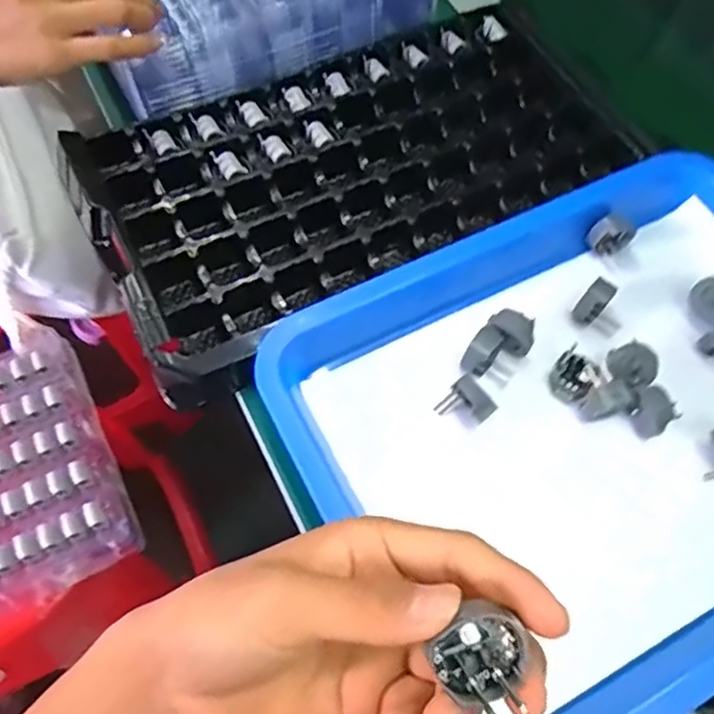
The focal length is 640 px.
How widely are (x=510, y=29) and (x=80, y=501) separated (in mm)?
520

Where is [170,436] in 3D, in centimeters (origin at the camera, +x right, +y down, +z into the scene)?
(-29.5, 12.8, 102.1)

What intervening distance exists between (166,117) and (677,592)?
0.429 metres

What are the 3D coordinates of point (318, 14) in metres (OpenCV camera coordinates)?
(-0.026, -0.237, 0.462)

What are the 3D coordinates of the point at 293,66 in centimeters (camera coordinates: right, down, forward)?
(-4.4, -20.5, 46.9)

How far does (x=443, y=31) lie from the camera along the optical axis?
19.44 inches

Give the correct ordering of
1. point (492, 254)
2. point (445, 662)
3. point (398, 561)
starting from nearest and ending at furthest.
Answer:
point (445, 662) < point (398, 561) < point (492, 254)

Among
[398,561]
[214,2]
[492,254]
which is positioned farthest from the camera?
[214,2]

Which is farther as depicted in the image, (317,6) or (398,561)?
(317,6)

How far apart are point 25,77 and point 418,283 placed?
269 millimetres

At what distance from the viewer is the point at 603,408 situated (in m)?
0.352

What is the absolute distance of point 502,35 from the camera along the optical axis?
0.498 metres

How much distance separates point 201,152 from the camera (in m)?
0.440

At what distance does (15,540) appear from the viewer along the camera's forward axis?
0.538 metres

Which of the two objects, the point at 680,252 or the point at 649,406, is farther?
the point at 680,252

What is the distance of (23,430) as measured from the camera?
592 millimetres

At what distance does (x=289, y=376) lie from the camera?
367 mm

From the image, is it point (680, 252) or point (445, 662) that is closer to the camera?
point (445, 662)

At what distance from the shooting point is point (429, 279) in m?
0.388

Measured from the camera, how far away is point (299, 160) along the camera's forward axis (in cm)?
43.5

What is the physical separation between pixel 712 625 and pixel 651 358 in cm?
14.2

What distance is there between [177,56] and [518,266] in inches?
10.43

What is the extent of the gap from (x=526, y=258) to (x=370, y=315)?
111 millimetres
